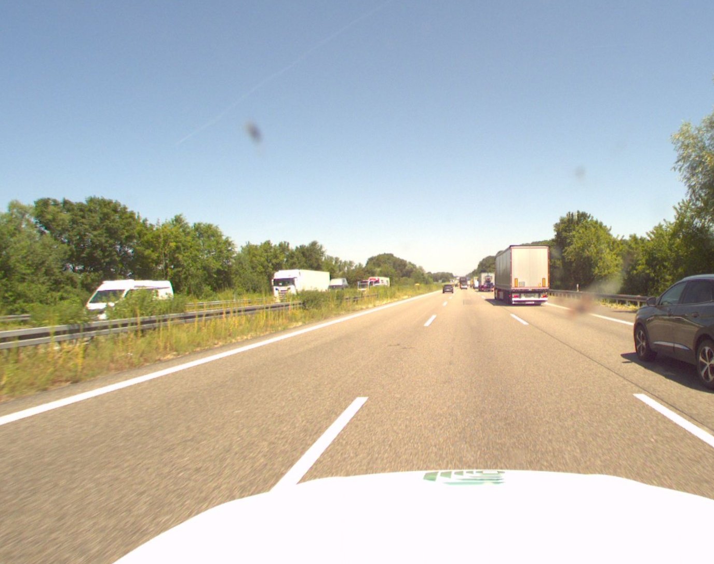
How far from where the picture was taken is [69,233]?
2010 inches

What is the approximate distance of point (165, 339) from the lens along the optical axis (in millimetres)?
13524

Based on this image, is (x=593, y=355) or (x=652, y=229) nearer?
(x=593, y=355)

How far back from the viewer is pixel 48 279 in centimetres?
4240

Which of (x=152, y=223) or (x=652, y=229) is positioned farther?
(x=152, y=223)

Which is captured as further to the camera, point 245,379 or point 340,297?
point 340,297

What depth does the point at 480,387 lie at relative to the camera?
7.14m

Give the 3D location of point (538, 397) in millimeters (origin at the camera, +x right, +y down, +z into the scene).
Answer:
(2423, 1514, 6302)

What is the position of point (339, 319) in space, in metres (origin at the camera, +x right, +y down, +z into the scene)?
(-0.53, 1.62, 22.56)

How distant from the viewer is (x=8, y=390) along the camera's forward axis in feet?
27.9

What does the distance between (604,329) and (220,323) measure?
12.2m

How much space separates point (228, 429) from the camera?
5.73 meters

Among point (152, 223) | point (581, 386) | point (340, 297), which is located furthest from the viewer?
point (152, 223)

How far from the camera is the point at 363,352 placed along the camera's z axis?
11.6 meters

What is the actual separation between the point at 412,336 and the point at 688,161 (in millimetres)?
16420

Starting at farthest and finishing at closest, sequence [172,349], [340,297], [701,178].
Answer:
1. [340,297]
2. [701,178]
3. [172,349]

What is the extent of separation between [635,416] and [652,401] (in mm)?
1076

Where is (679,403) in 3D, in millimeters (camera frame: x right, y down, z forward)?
(3964, 1481, 5522)

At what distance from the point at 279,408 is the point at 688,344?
234 inches

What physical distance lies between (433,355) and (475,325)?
763 centimetres

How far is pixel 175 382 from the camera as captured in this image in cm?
877

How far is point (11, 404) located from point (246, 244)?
250 feet

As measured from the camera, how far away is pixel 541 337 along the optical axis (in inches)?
522
